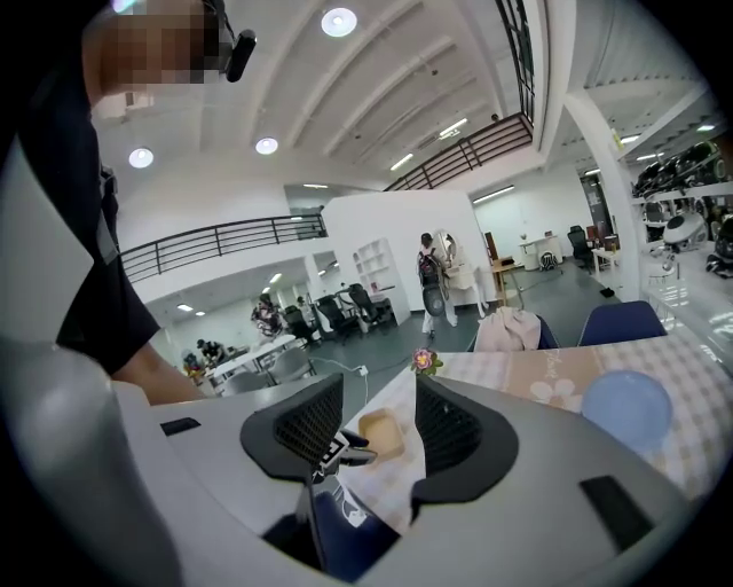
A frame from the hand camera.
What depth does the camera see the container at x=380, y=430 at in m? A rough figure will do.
0.4 m.
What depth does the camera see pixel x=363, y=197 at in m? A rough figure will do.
3.7 m.
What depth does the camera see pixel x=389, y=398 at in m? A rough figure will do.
0.6 m.
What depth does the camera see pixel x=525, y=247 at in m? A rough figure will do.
3.4 m.
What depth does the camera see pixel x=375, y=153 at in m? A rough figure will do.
5.6 m.
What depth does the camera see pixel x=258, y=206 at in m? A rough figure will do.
3.8 m.
